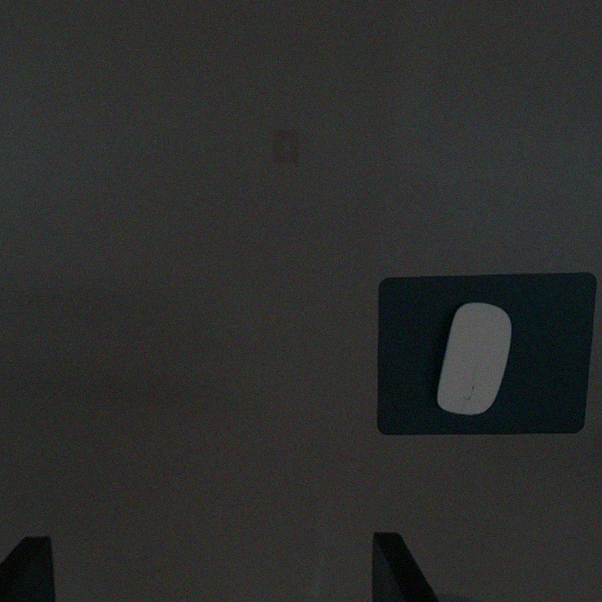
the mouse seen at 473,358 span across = 0.059 m
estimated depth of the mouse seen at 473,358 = 0.514 m
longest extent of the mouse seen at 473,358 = 0.108 m
